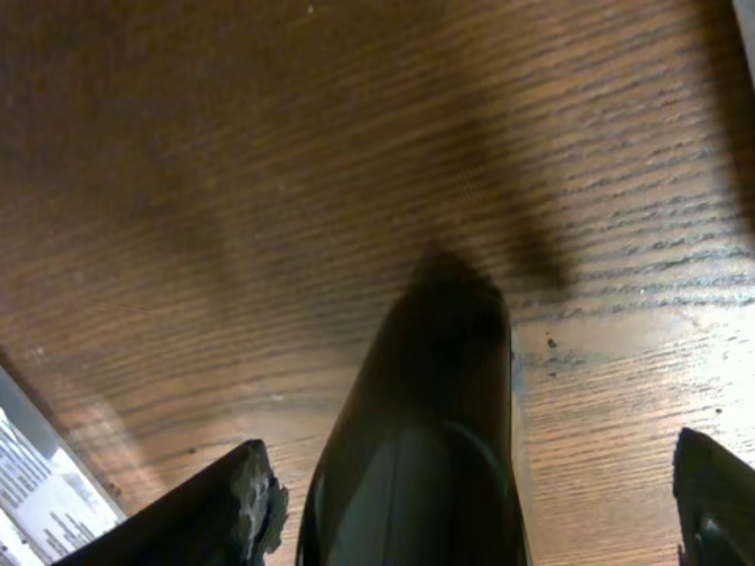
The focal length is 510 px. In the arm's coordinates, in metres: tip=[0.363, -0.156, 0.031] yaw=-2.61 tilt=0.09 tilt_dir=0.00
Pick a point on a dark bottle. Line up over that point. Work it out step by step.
Dark bottle: pixel (412, 502)
Where the gripper would land: (463, 358)
Error right in the picture ≈ -0.003 m
Error up in the picture ≈ 0.016 m, ignoring height (the point only appears below the landing spot because of the viewpoint)
Picture right, in the arm's axes = (cos(yaw), sin(yaw)) = (cos(-2.61), sin(-2.61)) = (-0.862, -0.507)
Picture up, in the arm's axes = (-sin(yaw), cos(yaw)) = (0.507, -0.862)
Move = error right × picture right + error up × picture up = -0.003 × (-0.862, -0.507) + 0.016 × (0.507, -0.862) = (0.011, -0.012) m
New position = tip + move = (0.363, -0.156) + (0.011, -0.012) = (0.374, -0.168) m
Length of the move = √(0.011² + (-0.012)²) = 0.016 m
Lined up already (within 0.02 m)? 0.016 < 0.02, so yes
